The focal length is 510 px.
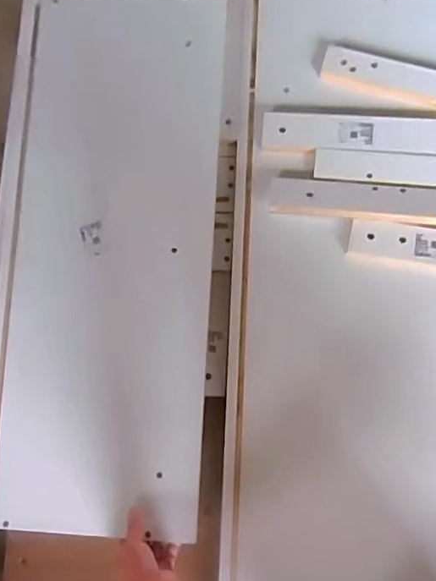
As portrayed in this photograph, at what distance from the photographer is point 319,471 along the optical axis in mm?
791

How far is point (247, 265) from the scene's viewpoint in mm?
838

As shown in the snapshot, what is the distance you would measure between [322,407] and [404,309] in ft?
0.674

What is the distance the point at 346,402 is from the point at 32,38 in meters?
0.794

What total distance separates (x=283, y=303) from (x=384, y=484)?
0.341 m

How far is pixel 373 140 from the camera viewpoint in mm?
871

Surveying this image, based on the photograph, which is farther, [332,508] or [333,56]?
[333,56]

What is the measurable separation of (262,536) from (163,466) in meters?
0.197

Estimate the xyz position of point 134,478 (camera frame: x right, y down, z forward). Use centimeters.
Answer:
(-12.7, 28.5, 72.2)

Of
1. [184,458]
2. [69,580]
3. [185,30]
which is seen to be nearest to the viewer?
[184,458]

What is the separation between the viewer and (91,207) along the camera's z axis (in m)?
0.845

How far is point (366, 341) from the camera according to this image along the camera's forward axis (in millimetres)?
833

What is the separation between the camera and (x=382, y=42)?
3.229ft

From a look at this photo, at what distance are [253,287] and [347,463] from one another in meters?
0.328

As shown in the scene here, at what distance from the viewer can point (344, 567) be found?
2.401 feet

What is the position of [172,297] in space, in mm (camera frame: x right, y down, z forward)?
(-71, 16, 794)

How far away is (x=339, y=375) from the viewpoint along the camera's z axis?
2.714ft

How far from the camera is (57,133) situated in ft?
2.902

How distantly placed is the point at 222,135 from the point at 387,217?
301 mm

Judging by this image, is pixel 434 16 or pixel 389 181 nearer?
pixel 389 181

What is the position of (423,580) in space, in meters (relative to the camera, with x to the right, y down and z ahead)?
(0.324, 0.454, 0.720)

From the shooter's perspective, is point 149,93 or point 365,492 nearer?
point 365,492

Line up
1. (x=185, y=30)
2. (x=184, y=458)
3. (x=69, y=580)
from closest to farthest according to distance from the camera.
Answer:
(x=184, y=458) → (x=69, y=580) → (x=185, y=30)
